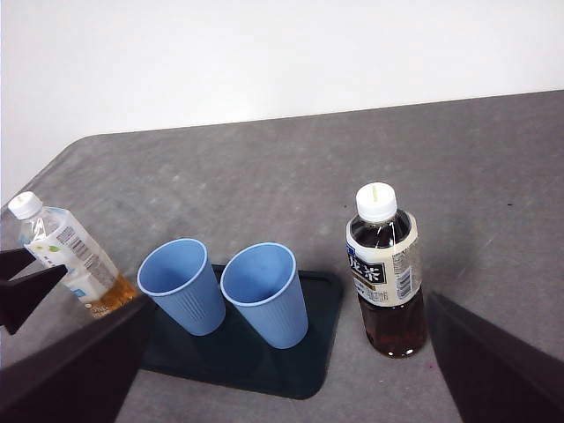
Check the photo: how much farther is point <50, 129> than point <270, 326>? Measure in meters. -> 0.63
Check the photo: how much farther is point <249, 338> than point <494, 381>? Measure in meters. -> 0.39
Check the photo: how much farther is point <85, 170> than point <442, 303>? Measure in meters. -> 0.80
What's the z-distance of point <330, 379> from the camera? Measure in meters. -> 0.43
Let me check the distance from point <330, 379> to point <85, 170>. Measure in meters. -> 0.76
